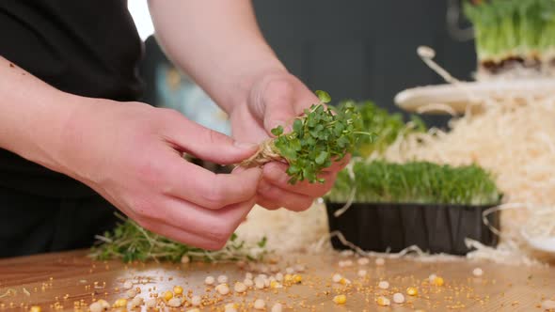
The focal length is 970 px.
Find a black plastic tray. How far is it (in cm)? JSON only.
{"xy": [411, 226], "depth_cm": 102.0}
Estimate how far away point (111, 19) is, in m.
0.986
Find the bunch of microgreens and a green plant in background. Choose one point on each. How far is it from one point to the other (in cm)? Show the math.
Bunch of microgreens: pixel (167, 248), depth ≈ 97.1 cm
Green plant in background: pixel (415, 183), depth ≈ 102.8 cm
Offset across the image ≈ 26.3 cm
Depth offset = 102.8 - 97.1 = 5.7 cm
Straight-line distance = √(offset across the image² + depth offset²) = √(26.3² + 5.7²) = 26.9 cm
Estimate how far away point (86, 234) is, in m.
1.044
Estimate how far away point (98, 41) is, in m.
0.975
